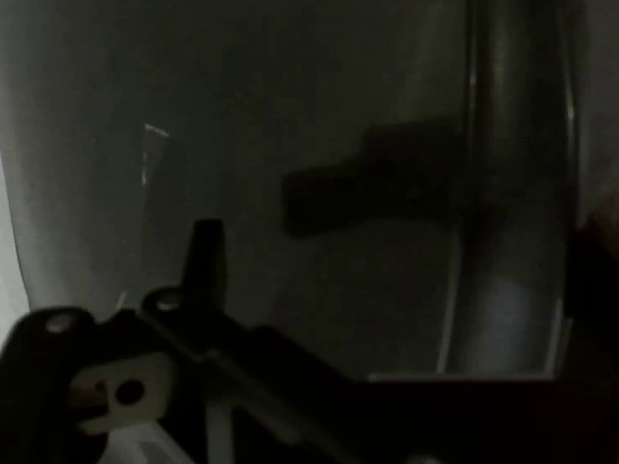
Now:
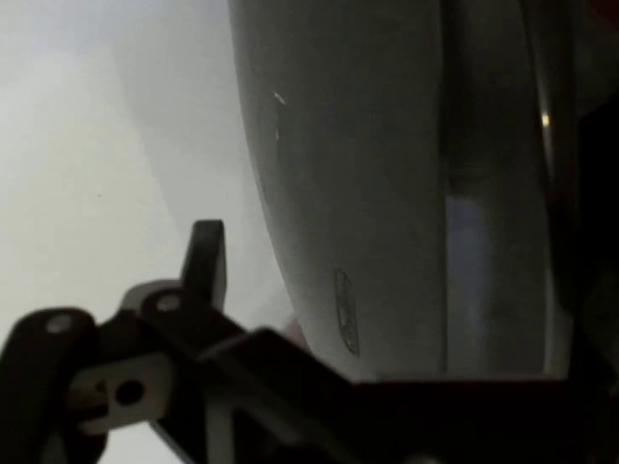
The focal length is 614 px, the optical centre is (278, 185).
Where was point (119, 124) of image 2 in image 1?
out of view
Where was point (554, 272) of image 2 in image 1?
moved
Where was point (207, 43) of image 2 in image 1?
out of view
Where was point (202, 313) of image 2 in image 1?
on the gripper
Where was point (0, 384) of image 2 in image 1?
on the gripper
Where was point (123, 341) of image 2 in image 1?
on the gripper
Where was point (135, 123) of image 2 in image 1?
out of view
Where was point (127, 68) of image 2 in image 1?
out of view
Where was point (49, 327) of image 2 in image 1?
on the gripper
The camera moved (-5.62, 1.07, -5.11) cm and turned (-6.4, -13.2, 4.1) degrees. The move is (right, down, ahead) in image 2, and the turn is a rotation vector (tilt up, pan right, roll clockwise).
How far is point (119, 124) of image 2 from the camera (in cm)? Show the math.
Match in image 1: out of view, so can't triangulate
Depth ≈ 43.6 cm
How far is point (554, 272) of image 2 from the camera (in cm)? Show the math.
Match in image 1: it moved, so can't triangulate
Depth ≈ 14.5 cm
